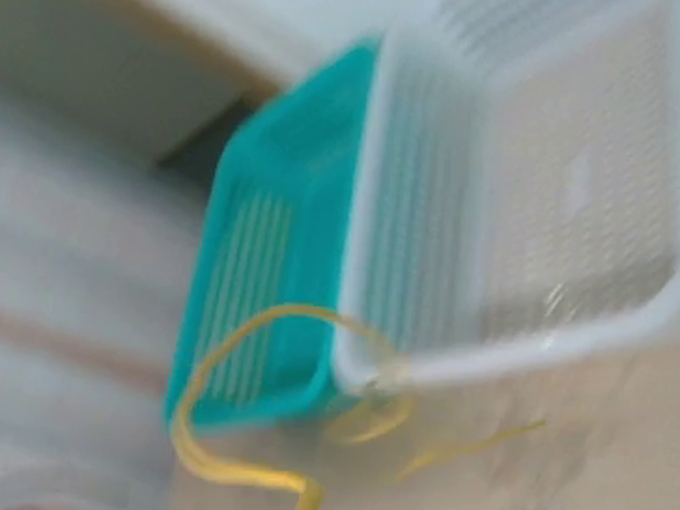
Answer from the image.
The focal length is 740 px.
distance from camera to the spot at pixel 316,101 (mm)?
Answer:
748 mm.
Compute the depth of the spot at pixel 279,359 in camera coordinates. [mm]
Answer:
769 mm.
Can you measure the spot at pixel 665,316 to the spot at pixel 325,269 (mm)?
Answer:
457 mm.
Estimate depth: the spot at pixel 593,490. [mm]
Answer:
448 mm.
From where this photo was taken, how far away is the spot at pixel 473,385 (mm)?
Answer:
555 mm.
